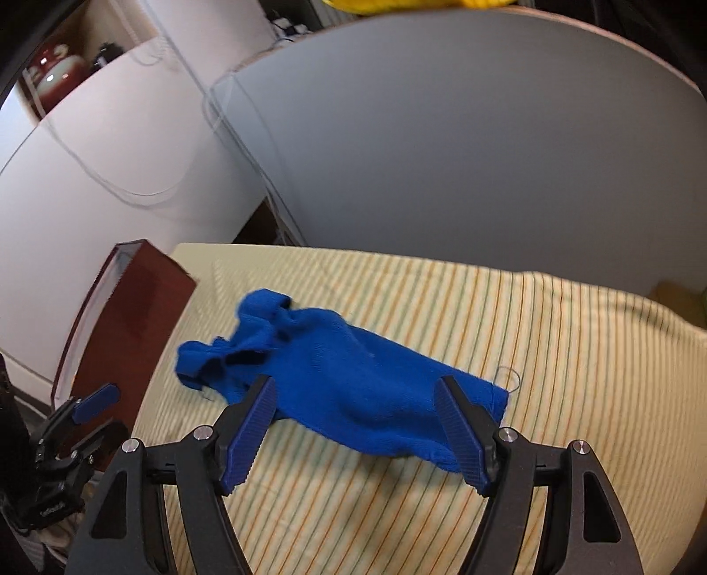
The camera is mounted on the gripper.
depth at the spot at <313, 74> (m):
0.309
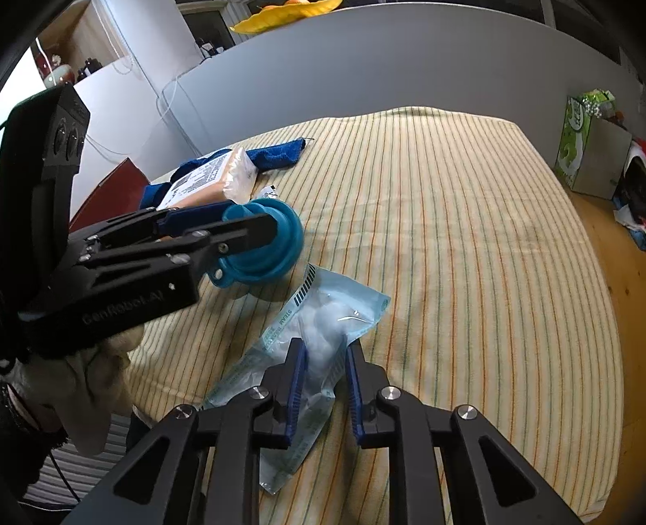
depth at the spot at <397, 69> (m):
0.427
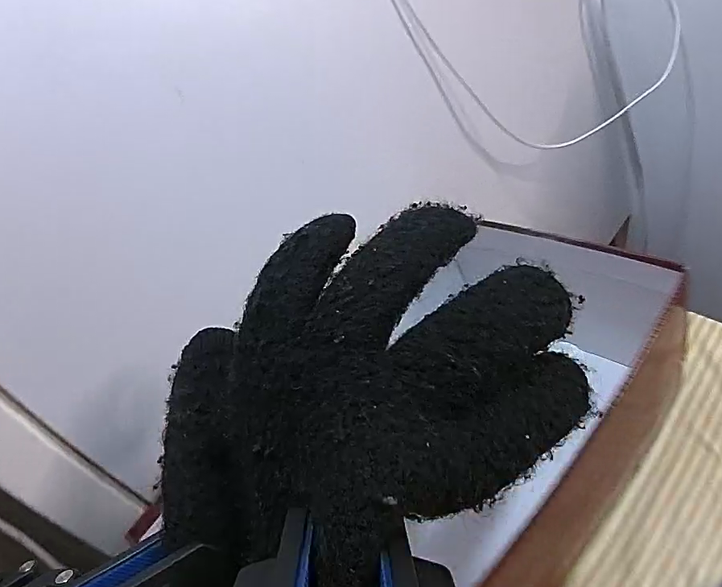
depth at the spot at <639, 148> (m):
0.531
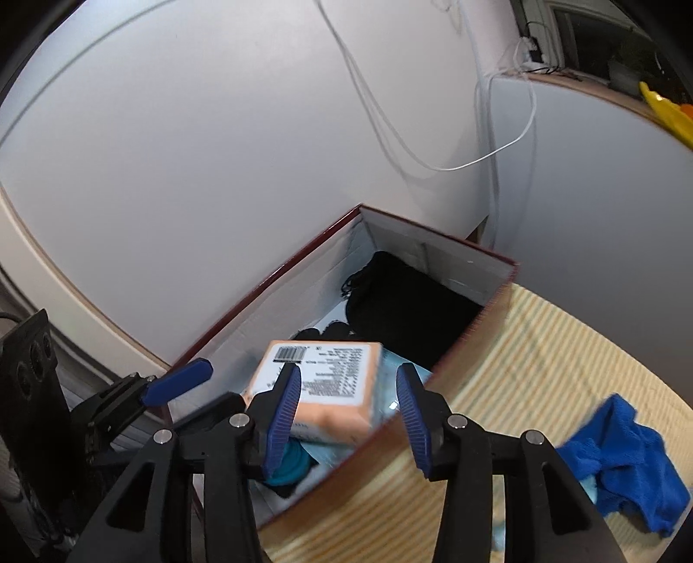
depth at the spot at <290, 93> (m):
0.182
